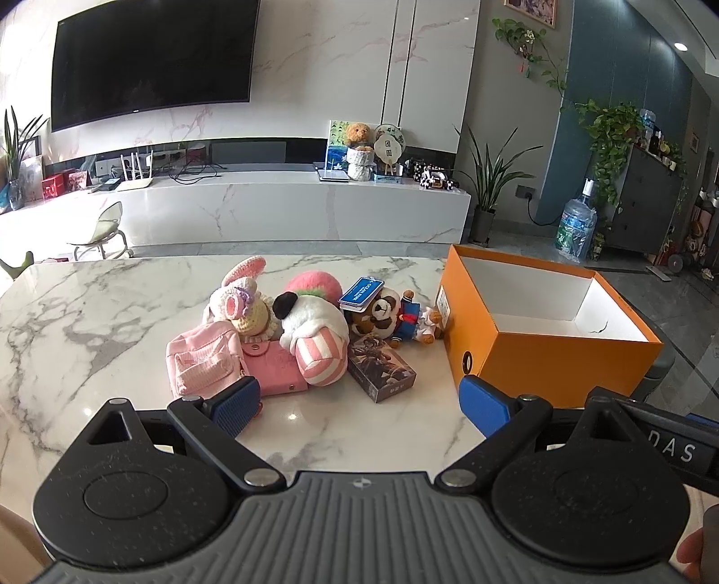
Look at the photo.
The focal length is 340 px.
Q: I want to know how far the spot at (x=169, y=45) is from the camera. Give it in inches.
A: Approx. 41.5 in
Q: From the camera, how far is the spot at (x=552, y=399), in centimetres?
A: Approx. 36.3 cm
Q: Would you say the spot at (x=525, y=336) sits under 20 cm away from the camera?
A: No
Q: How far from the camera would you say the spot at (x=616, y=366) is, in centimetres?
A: Approx. 33.5 cm
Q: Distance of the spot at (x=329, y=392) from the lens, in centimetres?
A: Approx. 37.2 cm
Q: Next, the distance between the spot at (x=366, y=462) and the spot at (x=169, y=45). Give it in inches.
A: Approx. 71.6 in
